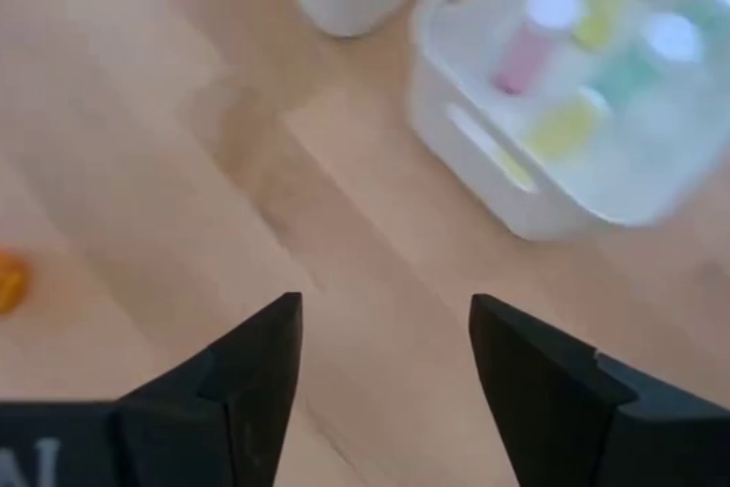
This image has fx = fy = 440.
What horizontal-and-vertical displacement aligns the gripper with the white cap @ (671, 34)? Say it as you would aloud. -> Right one hundred fifty-one millimetres, then up seventy-eight millimetres
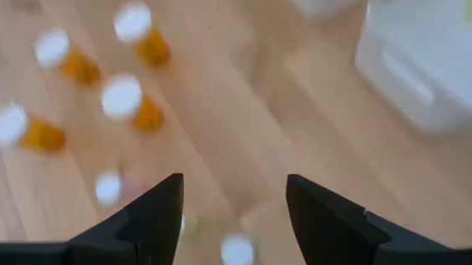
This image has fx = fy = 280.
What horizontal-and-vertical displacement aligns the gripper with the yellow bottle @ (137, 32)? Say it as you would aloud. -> Left ninety-six millimetres, then up fifty-nine millimetres
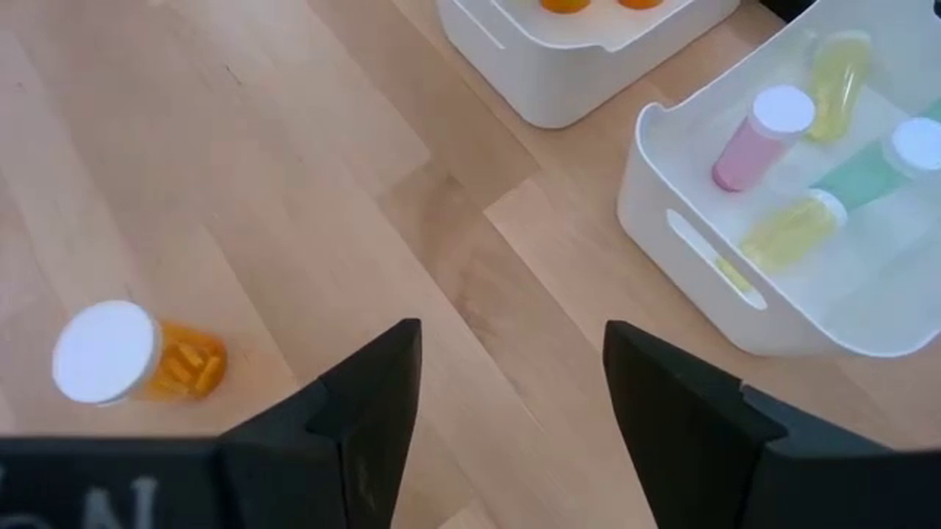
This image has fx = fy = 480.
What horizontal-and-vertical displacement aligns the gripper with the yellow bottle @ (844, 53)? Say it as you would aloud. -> Right two hundred ten millimetres, then up seventy-five millimetres
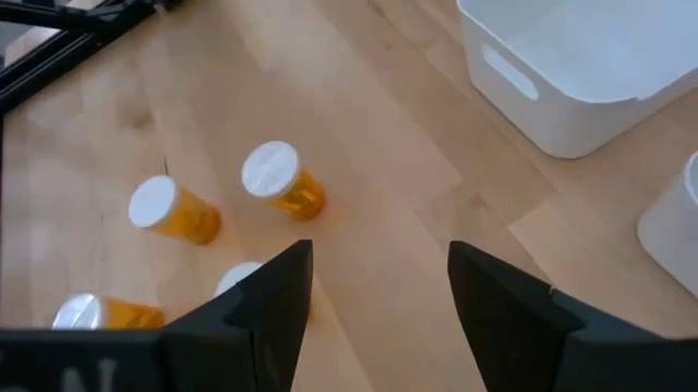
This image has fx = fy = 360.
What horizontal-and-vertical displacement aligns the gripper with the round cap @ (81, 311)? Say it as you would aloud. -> Left two hundred eighteen millimetres, then down one hundred twenty-three millimetres
